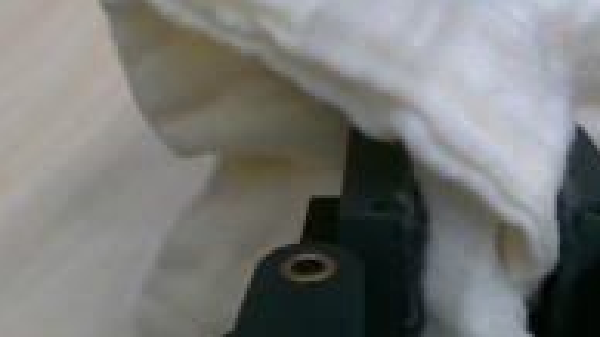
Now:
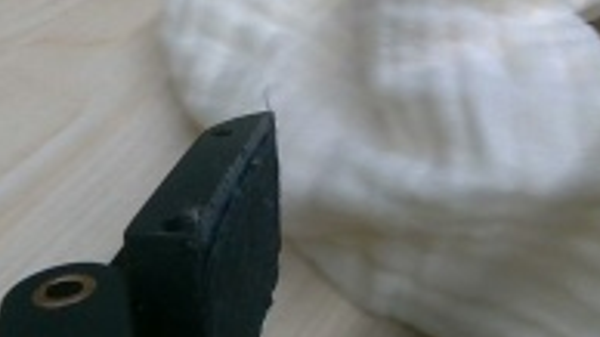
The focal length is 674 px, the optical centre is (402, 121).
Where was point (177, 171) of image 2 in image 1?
on the gripper
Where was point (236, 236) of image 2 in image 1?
on the gripper
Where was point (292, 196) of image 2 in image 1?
out of view
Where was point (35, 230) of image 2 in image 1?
out of view
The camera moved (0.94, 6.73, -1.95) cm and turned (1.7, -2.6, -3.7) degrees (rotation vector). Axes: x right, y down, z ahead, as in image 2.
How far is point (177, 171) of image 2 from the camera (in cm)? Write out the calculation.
Match in image 1: it moves with the camera, so can't triangulate
Depth by eye ≈ 8.0 cm
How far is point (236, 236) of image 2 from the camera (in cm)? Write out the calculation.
Match in image 1: it moves with the camera, so can't triangulate
Depth by eye ≈ 7.6 cm
